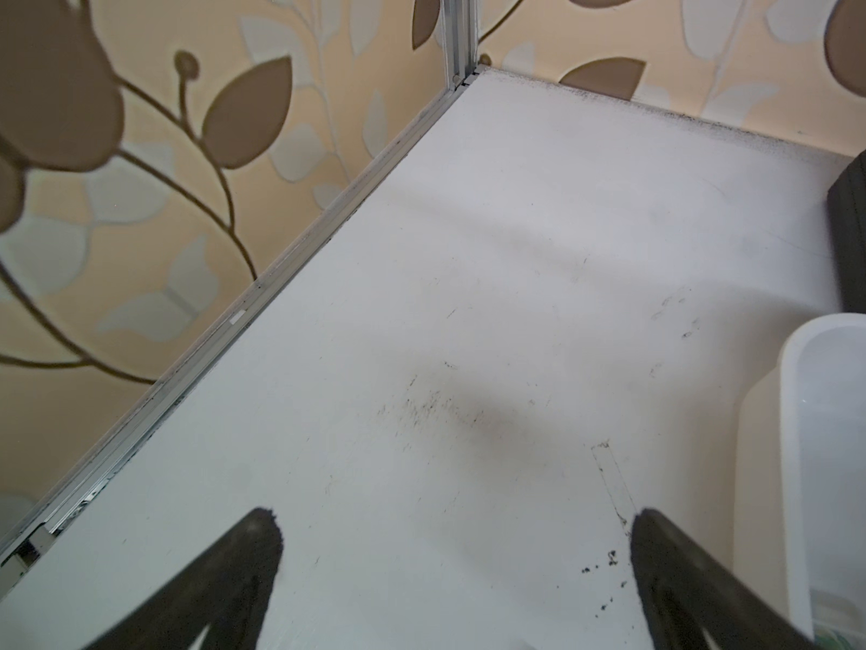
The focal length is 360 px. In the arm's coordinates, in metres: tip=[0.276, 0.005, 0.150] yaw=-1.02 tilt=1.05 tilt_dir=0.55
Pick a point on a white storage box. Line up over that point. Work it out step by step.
White storage box: at (855, 454)
Spot straight below the gripper: (457, 555)
Offset right in the image ≈ 0.249 m
Offset up in the image ≈ 0.049 m
Image right, in the arm's axes = (cos(yaw), sin(yaw)) = (cos(-1.02), sin(-1.02)) = (0.523, -0.852)
Image up, in the arm's axes = (-sin(yaw), cos(yaw)) = (0.852, 0.523)
Move = offset right · image right + offset up · image up = 0.249 · (0.523, -0.852) + 0.049 · (0.852, 0.523) = (0.172, -0.187) m
Goal = tip + move = (0.276, 0.005) + (0.172, -0.187) = (0.448, -0.182) m
Length of the move = √(0.172² + (-0.187)²) = 0.254 m
Already lined up (within 0.02 m)? 0.254 ≥ 0.02, so no
